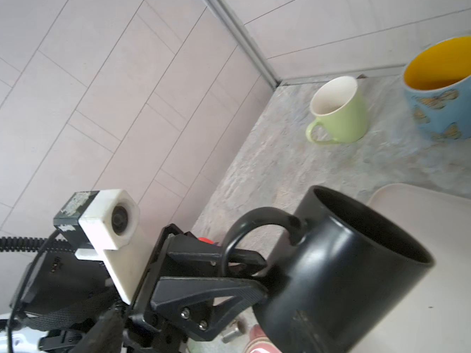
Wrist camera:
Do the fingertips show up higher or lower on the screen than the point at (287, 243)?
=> lower
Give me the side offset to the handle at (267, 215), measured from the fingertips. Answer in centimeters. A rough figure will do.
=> right by 4 centimeters
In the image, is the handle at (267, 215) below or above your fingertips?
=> above
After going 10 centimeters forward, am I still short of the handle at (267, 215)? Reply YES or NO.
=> NO
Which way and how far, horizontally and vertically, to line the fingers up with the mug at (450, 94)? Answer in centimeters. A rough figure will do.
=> right by 31 centimeters, up by 5 centimeters
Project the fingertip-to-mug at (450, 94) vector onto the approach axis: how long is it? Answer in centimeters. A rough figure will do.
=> 25 centimeters
